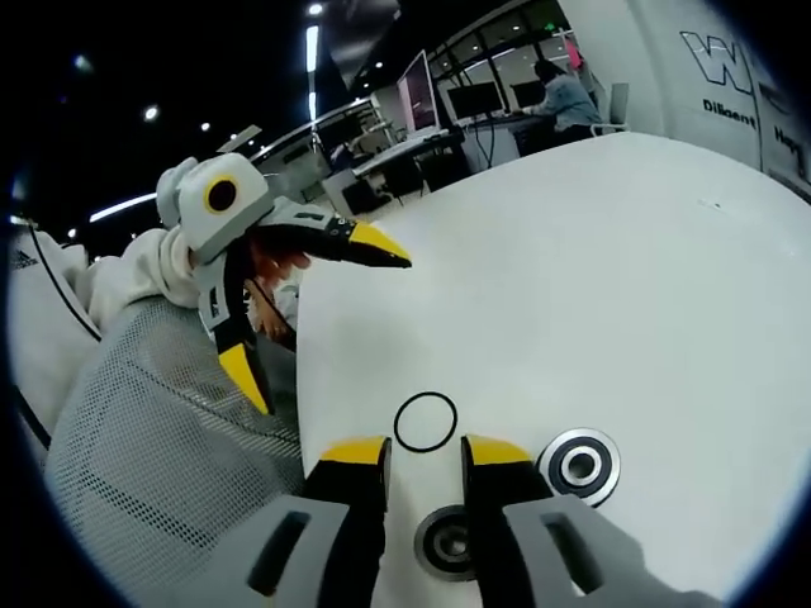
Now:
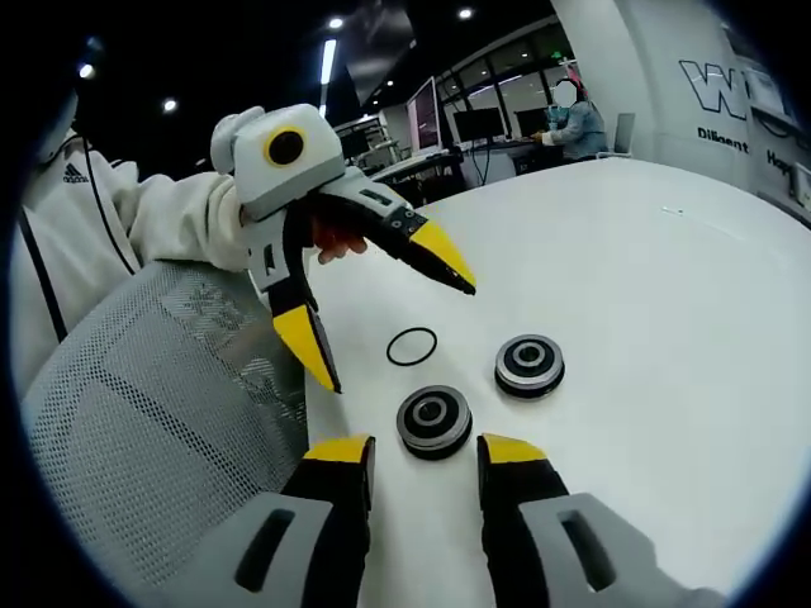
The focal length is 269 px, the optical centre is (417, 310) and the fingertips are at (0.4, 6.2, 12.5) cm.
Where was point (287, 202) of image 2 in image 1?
[227, 243]
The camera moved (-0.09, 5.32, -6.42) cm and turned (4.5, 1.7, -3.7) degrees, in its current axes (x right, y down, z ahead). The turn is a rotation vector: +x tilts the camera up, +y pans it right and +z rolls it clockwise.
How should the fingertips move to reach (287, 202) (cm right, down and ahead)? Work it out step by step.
Match in image 1: (227, 243)
Lens distortion: too large to triangulate
Estimated depth: about 15.6 cm
Right of the camera: about -8.8 cm
Down from the camera: about -7.4 cm
Offset = (right, down, depth) - fingertips = (-8.8, -7.4, 15.6) - (0.4, 6.2, 12.5) = (-9.2, -13.6, 3.1) cm
Between the fingers? no
